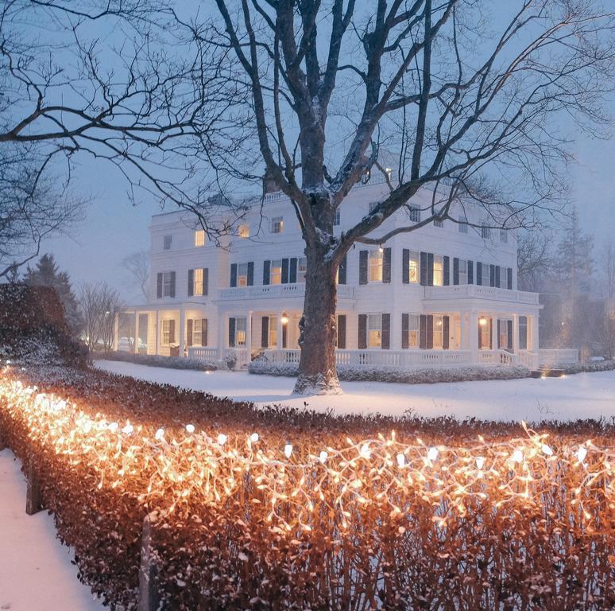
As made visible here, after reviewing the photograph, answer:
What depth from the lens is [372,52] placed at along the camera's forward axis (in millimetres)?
15266

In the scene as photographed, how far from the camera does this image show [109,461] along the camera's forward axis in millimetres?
4441

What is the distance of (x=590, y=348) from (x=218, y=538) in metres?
53.6

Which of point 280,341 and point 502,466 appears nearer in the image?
point 502,466

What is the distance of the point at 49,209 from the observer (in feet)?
62.0

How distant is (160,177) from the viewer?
1244 cm

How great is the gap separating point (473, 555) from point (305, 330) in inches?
518

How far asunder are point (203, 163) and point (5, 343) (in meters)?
10.1

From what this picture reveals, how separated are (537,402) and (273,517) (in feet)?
47.3

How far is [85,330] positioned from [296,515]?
4064cm

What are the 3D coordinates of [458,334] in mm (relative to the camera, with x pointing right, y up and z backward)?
(7397, -1425, -31000)

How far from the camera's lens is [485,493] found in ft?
10.6

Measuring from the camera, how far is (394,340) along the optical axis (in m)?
28.0

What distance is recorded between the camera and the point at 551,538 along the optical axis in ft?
9.92

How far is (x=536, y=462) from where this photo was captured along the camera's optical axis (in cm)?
365

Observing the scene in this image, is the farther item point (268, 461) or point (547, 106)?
point (547, 106)

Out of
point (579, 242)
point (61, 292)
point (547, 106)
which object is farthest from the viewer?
point (579, 242)

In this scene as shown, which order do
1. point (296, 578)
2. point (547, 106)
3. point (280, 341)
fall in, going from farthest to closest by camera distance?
point (280, 341) > point (547, 106) > point (296, 578)

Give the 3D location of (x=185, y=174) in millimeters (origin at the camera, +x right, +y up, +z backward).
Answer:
(-2347, 2515, -12141)

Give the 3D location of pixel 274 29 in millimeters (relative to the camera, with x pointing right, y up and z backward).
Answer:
(-749, 6255, -14336)

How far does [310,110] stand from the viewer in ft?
51.4

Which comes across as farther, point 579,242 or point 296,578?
point 579,242

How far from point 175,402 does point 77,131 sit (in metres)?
4.80
